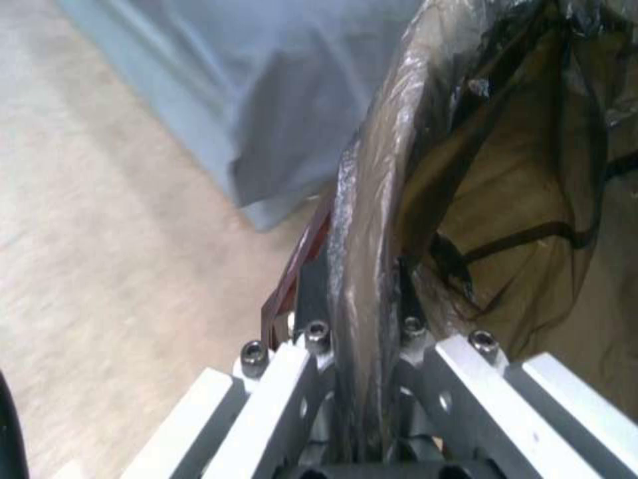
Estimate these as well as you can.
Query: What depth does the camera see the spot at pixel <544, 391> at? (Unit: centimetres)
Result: 7.8 cm
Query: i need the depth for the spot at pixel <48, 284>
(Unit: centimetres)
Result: 46.6 cm
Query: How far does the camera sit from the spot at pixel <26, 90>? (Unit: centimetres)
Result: 67.1 cm
